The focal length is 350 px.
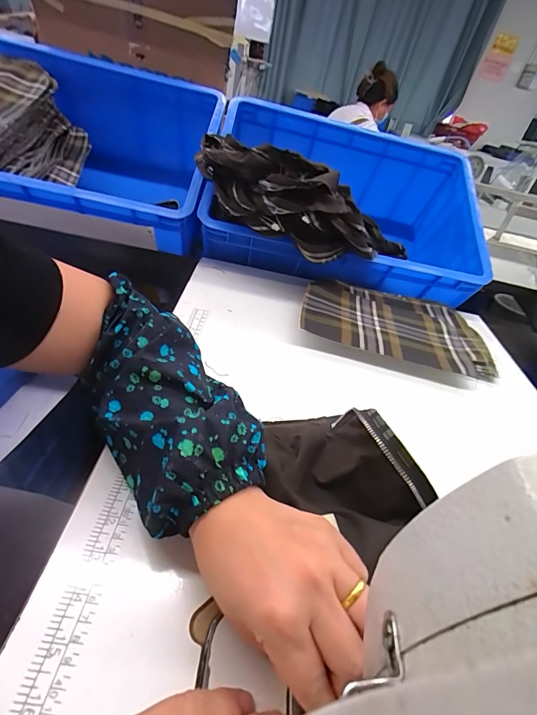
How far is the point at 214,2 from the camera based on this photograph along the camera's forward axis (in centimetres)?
70.1

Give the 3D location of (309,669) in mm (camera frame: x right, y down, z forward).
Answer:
(21, 158, 176)

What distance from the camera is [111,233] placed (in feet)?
1.990

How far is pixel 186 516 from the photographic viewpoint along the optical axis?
0.231 m

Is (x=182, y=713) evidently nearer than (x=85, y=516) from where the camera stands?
Yes

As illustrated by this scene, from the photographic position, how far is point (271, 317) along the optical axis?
0.527 metres

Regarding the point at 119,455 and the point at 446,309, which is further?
the point at 446,309

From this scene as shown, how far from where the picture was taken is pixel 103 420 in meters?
0.278

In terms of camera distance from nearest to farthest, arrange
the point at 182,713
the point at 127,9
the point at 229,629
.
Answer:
the point at 182,713, the point at 229,629, the point at 127,9

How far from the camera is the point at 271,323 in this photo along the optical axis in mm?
514

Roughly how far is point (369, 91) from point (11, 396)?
7.010 feet

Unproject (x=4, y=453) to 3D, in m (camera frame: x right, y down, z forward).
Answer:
(-0.487, 0.177, 0.648)

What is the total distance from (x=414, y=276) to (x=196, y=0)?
27.49 inches

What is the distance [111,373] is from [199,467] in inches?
4.64

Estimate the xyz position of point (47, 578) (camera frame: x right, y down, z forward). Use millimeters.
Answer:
(-143, 144, 228)

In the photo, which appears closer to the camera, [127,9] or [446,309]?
[446,309]

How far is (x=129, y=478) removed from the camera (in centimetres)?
28.0

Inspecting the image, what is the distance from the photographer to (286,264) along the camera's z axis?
637 mm

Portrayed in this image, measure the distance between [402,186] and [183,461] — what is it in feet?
2.899

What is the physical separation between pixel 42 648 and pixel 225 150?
59.5 cm

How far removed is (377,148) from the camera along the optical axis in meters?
0.771

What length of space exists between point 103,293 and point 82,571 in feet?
0.729

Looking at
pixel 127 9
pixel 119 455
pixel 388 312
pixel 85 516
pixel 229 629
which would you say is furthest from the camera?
pixel 127 9
